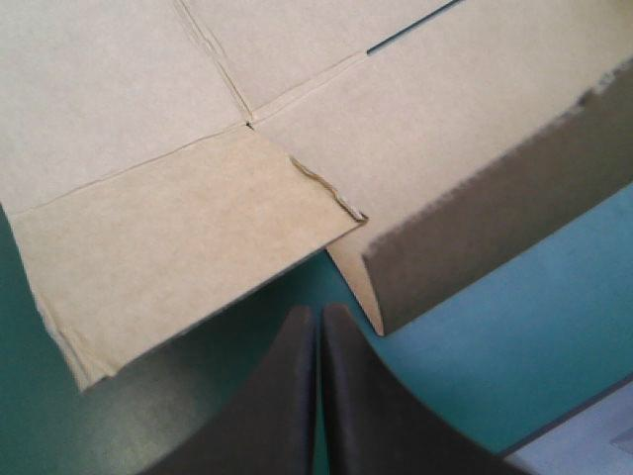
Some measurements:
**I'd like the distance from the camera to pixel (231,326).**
Approximately 20.3 centimeters

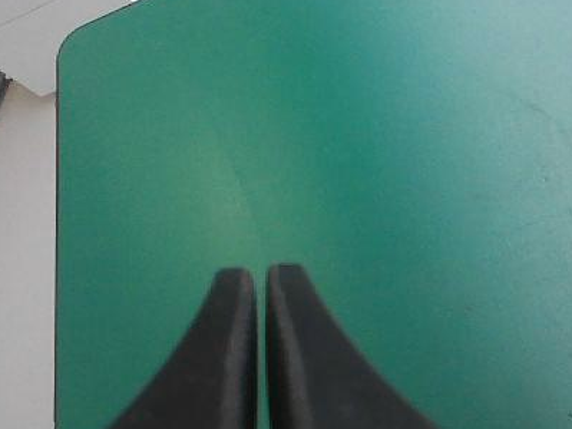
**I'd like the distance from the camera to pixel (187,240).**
Approximately 57.6 centimeters

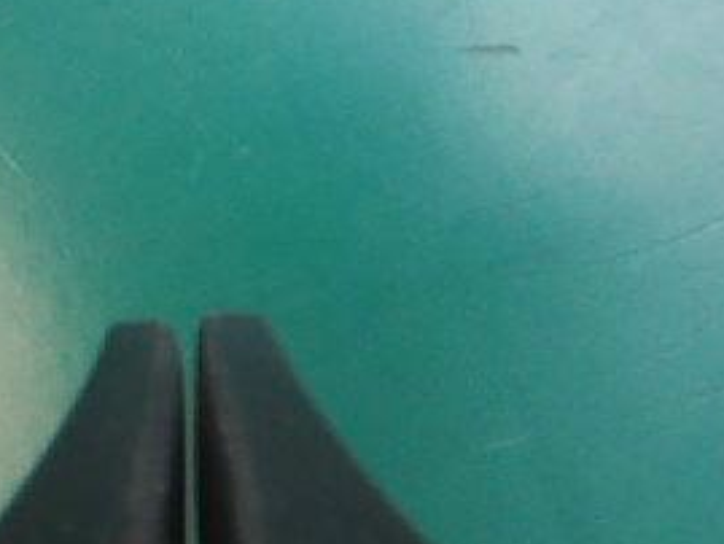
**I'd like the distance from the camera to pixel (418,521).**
Approximately 23.9 centimeters

